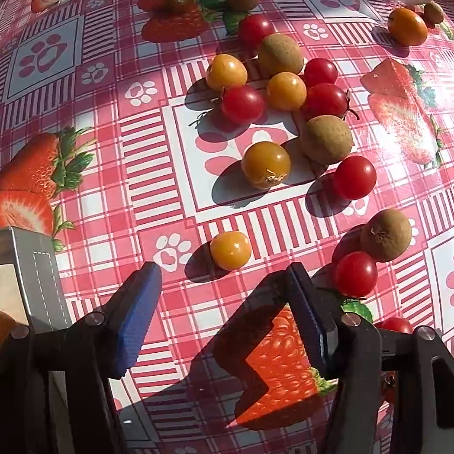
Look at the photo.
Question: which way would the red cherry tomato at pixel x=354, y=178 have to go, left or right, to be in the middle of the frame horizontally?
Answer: left

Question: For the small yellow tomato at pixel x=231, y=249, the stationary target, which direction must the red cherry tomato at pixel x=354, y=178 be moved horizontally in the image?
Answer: left

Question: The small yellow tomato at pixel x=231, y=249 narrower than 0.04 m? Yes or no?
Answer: yes

